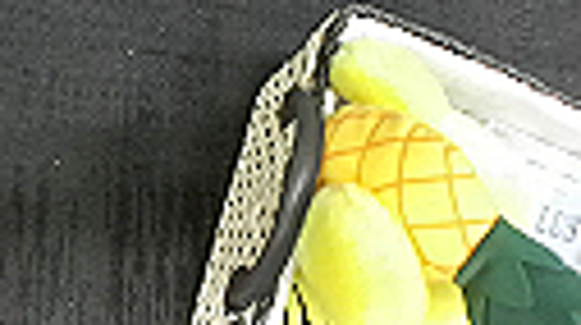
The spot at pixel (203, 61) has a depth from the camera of 0.426 meters.
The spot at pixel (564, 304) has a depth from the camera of 0.175 meters.
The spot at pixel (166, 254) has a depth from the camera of 0.382 meters.
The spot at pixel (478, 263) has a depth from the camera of 0.190 meters.
